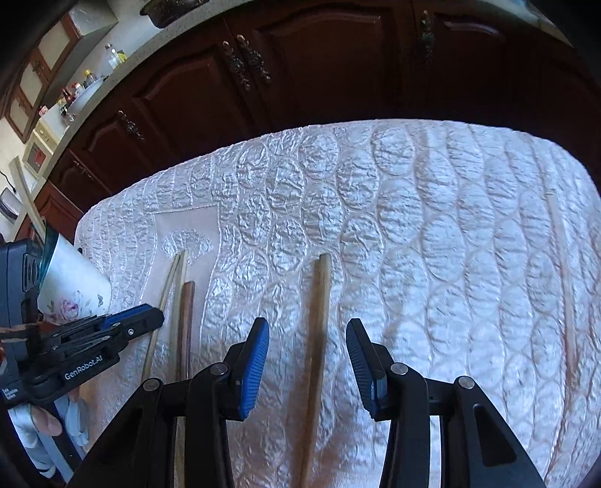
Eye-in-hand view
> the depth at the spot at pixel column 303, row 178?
16.5cm.
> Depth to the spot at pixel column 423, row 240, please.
13.9cm.
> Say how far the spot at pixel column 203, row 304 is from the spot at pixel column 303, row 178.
12.8cm.
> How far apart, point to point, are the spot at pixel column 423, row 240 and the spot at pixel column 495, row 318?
7.5cm.
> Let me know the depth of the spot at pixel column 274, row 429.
12.1cm.
